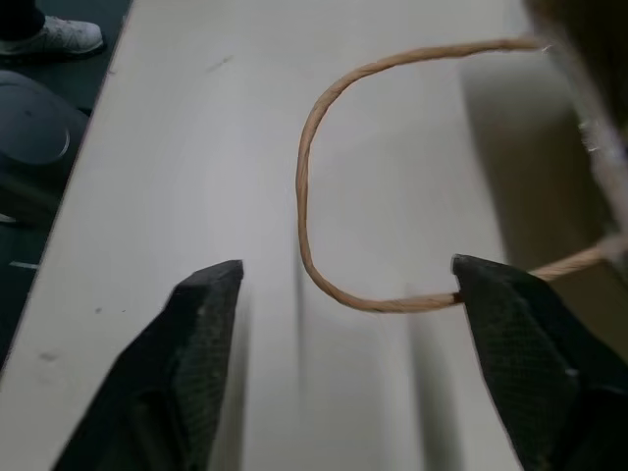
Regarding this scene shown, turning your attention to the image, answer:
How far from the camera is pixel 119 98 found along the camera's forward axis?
0.499ft

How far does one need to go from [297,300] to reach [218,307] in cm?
5.0

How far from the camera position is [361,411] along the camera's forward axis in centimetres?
12.0

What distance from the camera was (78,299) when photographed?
12.0 cm

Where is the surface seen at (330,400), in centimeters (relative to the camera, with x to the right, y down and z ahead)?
(0.6, 5.2, 12.0)

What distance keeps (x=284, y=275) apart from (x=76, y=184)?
0.265 ft

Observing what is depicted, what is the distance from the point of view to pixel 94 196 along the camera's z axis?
0.13 metres

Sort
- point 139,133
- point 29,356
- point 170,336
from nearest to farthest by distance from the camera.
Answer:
point 170,336 → point 29,356 → point 139,133

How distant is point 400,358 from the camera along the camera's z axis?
128 mm

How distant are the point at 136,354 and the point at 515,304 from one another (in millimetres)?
70

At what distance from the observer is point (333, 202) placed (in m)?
0.14

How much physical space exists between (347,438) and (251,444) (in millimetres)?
29

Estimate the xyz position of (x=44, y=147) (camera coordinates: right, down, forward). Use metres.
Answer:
(-0.187, -0.062, 0.267)

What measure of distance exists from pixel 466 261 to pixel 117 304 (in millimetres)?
106

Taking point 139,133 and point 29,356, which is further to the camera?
point 139,133

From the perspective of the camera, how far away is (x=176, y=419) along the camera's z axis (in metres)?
0.06

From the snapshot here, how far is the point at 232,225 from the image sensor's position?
0.446 ft

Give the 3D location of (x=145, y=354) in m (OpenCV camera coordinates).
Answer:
(-0.028, 0.020, 0.065)

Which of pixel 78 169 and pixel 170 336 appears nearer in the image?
pixel 170 336

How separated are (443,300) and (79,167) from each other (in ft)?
0.45

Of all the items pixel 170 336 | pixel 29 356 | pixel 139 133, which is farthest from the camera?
pixel 139 133

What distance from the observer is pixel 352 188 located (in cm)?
14.7
